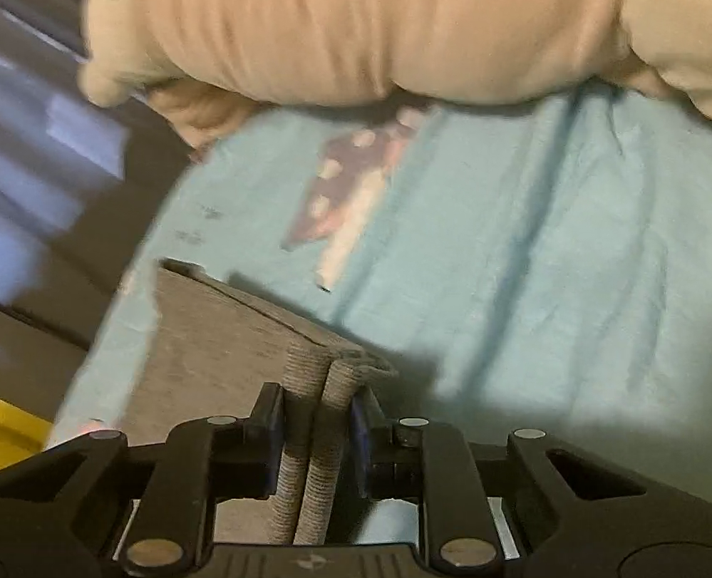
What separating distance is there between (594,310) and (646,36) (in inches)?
3.71

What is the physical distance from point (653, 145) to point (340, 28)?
0.507 ft

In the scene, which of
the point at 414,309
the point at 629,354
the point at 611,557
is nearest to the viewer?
the point at 611,557

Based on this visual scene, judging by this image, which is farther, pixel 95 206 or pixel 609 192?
pixel 95 206

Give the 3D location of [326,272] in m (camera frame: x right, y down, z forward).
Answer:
(-0.016, -0.009, 0.285)

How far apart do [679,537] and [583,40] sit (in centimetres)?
17.3

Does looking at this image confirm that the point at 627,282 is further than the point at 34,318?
No

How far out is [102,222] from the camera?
1.26 meters

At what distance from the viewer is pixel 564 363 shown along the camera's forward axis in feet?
0.54

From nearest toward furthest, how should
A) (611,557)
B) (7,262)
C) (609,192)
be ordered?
(611,557) → (609,192) → (7,262)

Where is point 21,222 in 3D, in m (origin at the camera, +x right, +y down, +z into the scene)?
(-0.825, -0.164, 1.118)

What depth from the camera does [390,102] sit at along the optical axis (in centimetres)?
32.2

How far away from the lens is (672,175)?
164 millimetres

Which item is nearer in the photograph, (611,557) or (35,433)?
(611,557)

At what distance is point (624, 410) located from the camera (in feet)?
0.46

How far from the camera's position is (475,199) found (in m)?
0.23

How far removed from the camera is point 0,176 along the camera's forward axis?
1079mm

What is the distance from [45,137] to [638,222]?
4.493 ft

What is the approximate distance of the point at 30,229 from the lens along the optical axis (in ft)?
3.72

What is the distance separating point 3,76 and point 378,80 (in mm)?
1277

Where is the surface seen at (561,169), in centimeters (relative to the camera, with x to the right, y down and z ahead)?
(8.6, -4.9, 20.5)

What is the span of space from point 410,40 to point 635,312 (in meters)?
0.15

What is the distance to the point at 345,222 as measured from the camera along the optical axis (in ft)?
0.96
